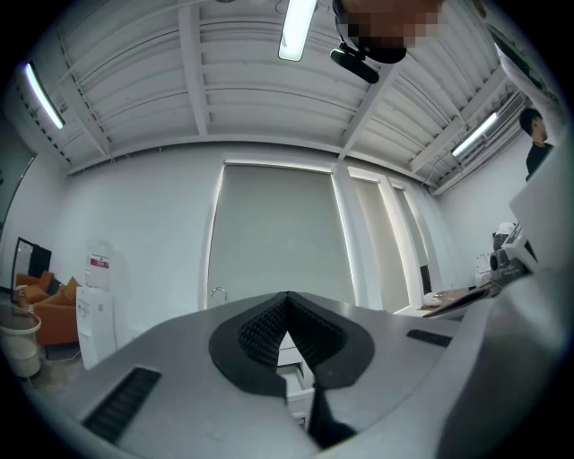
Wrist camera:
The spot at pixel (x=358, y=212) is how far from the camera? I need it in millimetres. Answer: I'd estimate 1568 mm.
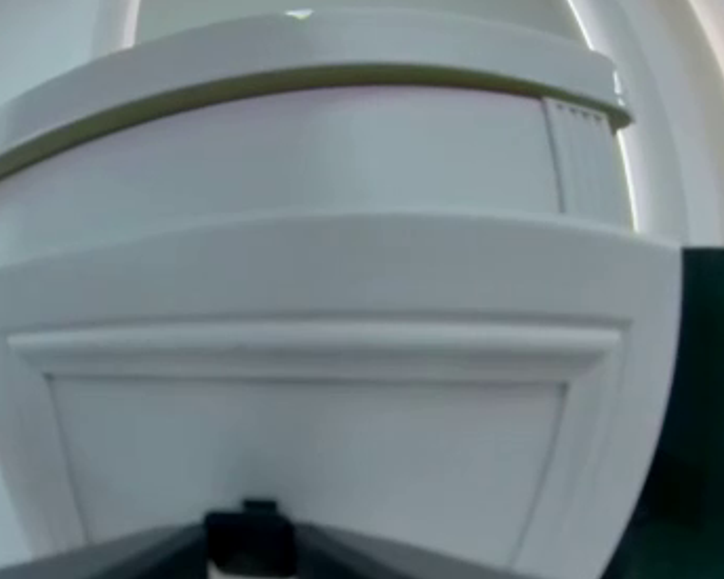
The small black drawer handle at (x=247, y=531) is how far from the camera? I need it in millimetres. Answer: I'd estimate 83 mm.
